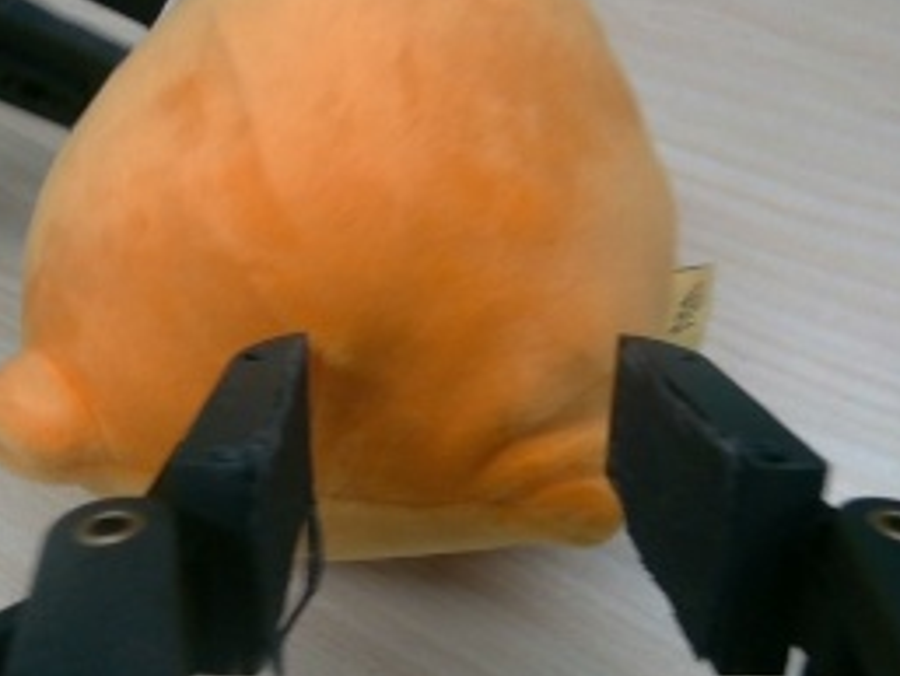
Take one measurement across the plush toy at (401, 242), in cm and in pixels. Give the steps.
Physical size ≈ 10.8 cm
Endpoints: (70, 134), (663, 328)
Apparent size = √((663 - 70)² + (328 - 134)²) = 624 px
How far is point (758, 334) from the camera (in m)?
0.207
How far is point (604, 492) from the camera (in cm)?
11.2
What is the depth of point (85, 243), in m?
0.124
